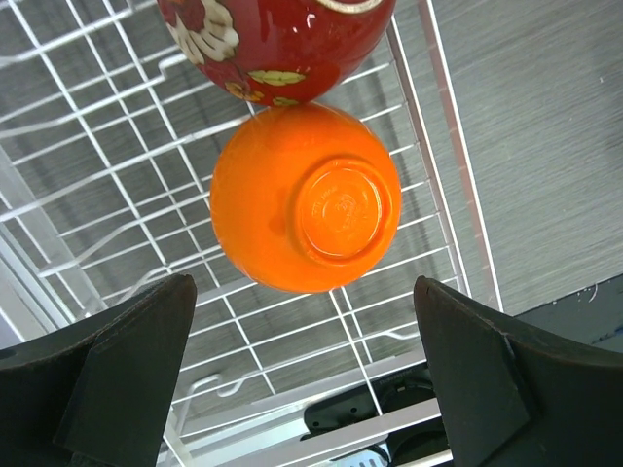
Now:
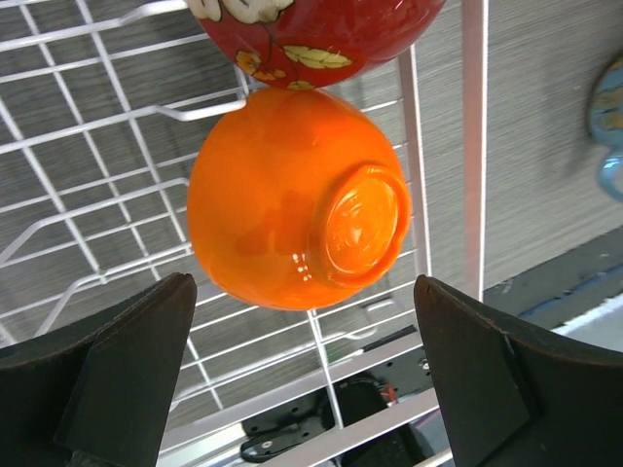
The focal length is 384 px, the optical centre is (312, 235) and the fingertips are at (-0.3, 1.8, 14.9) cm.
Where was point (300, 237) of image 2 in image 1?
[280, 222]
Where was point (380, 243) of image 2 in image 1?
[365, 228]
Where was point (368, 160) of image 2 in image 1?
[339, 153]
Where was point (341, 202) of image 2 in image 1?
[316, 192]
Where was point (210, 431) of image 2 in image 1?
[264, 411]
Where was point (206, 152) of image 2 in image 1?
[219, 161]
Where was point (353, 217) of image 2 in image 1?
[332, 204]
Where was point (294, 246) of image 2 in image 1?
[277, 230]
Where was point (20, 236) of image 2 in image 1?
[108, 237]
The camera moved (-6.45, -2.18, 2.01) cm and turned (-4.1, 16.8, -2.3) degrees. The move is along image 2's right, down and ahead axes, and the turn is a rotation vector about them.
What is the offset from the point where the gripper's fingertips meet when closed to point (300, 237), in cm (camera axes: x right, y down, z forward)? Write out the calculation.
In image 1: (280, 222)
Lens distortion: small
Corrected for the turn = (280, 222) rotated by (4.1, -16.8, 2.3) degrees = (161, 188)
Parallax in x = 161 - 300 = -139 px
Pixels from centre = 161 - 312 = -151 px
Depth = (focal length * move right - pixels from centre * move ahead) / parallax = (384 * (-6.45) - (-151) * 2.01) / (-139) = (-2476.8 - (-303.51)) / (-139) = -2173.29 / (-139) = 15.6 cm
Right of the camera = (x - centre x) * depth / focal length = (300 - 312) * 15.6 / 384 = -0.5 cm
Down from the camera = (y - centre y) * depth / focal length = (237 - 235) * 15.6 / 384 = 0.1 cm
Offset = (right, down, depth) - fingertips = (-0.5, 0.1, 15.6) - (-0.3, 1.8, 14.9) = (-0.2, -1.7, 0.7) cm
Between the fingers? no
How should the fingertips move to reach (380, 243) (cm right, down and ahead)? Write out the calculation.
In image 1: (365, 228)
Lens distortion: small
Corrected for the turn = (365, 228) rotated by (4.1, -16.8, 2.3) degrees = (252, 200)
Parallax in x = 252 - 380 = -128 px
Pixels from centre = 252 - 312 = -60 px
Depth = (focal length * move right - pixels from centre * move ahead) / parallax = (384 * (-6.45) - (-60) * 2.01) / (-128) = (-2476.8 - (-120.6)) / (-128) = -2356.2 / (-128) = 18.4 cm
Right of the camera = (x - centre x) * depth / focal length = (380 - 312) * 18.4 / 384 = 3.3 cm
Down from the camera = (y - centre y) * depth / focal length = (243 - 235) * 18.4 / 384 = 0.4 cm
Offset = (right, down, depth) - fingertips = (3.3, 0.4, 18.4) - (-0.3, 1.8, 14.9) = (3.6, -1.4, 3.5) cm
Between the fingers? no
